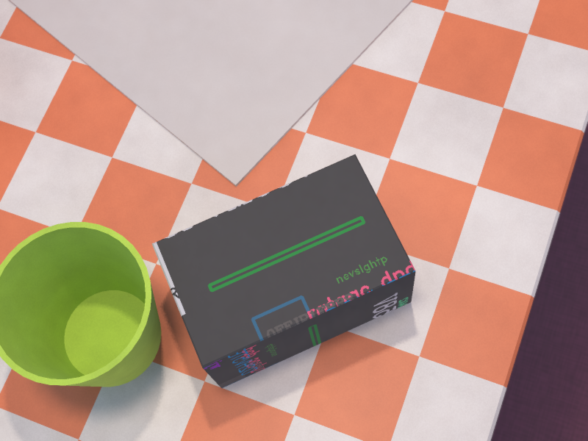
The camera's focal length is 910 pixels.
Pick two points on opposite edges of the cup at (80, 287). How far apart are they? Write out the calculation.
True size ~ 8.4 cm
Opposite edges: (80, 222), (80, 385)
Size in the image = 385 - 222 = 163 px
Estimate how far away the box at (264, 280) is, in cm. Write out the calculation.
True size ~ 11.8 cm
Opposite edges: (182, 317), (391, 225)
Size in the image = sqrt((391 - 182)**2 + (317 - 225)**2) = 228 px
Depth = focal length * true size / size in the image = 910 * 11.8 / 228 = 47.1 cm
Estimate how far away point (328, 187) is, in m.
0.484
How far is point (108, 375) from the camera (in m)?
0.457
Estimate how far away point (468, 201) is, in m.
0.542
